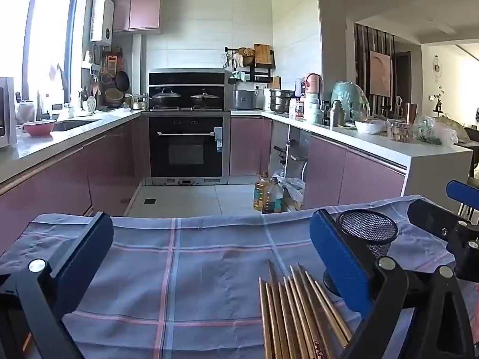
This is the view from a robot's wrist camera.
the oven at pixel (187, 144) measured width: 0.820 m
distant one of the oven at pixel (187, 144), the blue-grey checked cloth: The oven
the bamboo chopstick at pixel (276, 343) depth: 0.185 m
